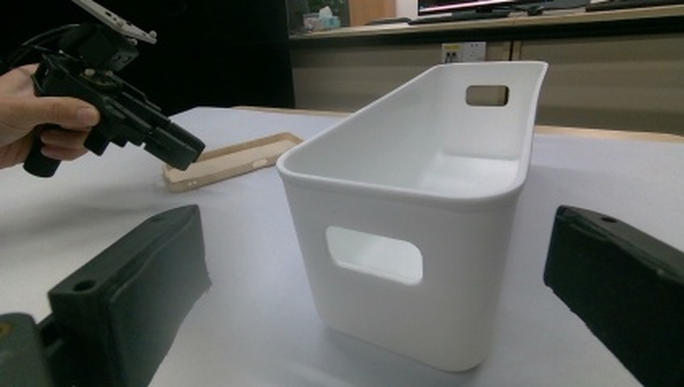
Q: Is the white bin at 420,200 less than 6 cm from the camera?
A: No
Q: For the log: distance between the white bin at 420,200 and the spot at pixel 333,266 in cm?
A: About 6.0 cm
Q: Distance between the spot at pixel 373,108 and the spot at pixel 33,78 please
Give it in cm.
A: About 27.5 cm
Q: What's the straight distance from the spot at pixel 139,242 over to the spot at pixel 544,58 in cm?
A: About 154.5 cm
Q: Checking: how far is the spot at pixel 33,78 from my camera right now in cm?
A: About 27.9 cm
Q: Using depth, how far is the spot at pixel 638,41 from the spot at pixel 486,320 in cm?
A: About 146.2 cm
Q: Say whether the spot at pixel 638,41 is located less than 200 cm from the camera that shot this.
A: Yes
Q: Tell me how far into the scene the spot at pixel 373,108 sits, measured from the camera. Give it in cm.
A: About 22.9 cm
